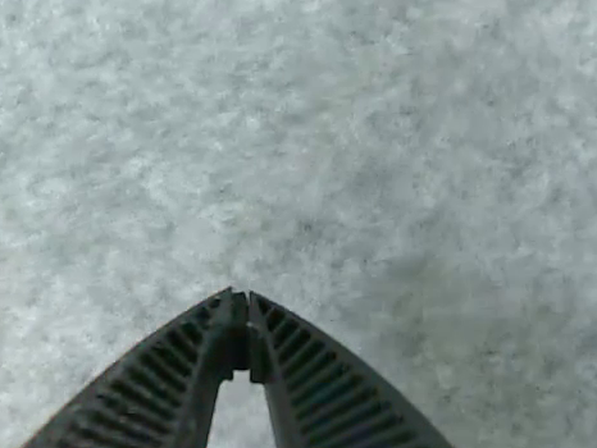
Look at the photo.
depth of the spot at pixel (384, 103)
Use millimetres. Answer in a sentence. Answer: The camera is 158 millimetres from the spot at pixel (384, 103).
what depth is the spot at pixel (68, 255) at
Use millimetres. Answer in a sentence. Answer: Its depth is about 158 millimetres.
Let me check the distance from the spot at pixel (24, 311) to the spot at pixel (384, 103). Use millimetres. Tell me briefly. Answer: Best guess: 113 millimetres.
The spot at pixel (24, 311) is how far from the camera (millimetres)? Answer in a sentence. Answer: I'd say 158 millimetres.
